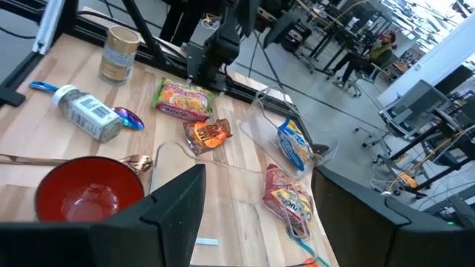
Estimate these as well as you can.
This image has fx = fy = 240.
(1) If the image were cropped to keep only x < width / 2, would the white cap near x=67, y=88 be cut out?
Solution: No.
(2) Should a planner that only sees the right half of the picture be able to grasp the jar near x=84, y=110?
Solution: No.
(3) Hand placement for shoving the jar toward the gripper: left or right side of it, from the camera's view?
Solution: Left.
